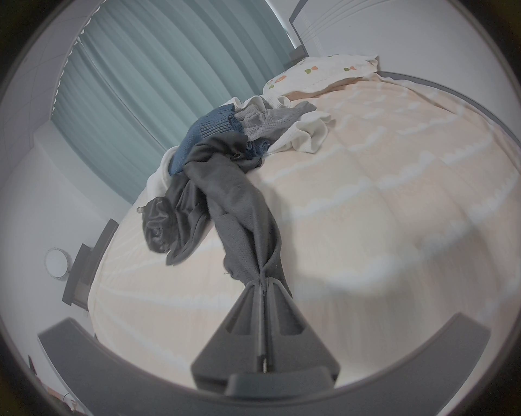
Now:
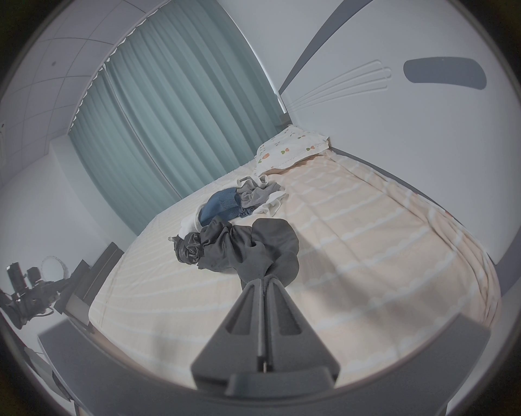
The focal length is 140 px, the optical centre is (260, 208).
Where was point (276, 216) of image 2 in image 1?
[325, 152]
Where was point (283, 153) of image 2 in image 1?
[308, 73]
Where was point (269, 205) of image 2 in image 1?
[307, 130]
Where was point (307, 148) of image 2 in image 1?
[346, 69]
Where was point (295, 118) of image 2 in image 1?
[314, 45]
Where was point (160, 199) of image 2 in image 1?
[152, 164]
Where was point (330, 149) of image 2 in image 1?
[379, 73]
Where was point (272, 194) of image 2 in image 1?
[306, 115]
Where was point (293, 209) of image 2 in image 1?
[359, 140]
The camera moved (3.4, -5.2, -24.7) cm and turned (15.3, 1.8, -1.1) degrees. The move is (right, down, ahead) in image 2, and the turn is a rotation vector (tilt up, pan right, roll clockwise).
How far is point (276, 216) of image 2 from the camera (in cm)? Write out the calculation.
Match in image 1: (325, 152)
Lens distortion: too large to triangulate
Depth ≈ 43.8 cm
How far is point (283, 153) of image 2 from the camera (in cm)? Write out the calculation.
Match in image 1: (308, 73)
Lens distortion: too large to triangulate
Depth ≈ 68.0 cm
